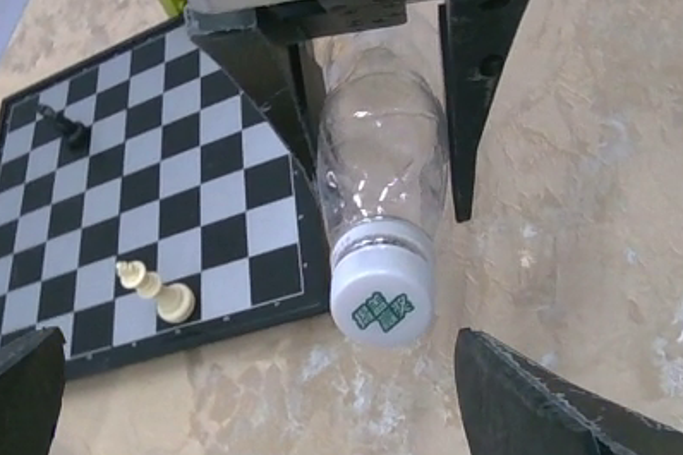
the white cap at (383,280) side relative to gripper (left/right)	Right.
the chessboard at (182,182) lateral displacement	7.2 centimetres left.
lateral move to align with the bottle at (383,122)	3.9 centimetres right.
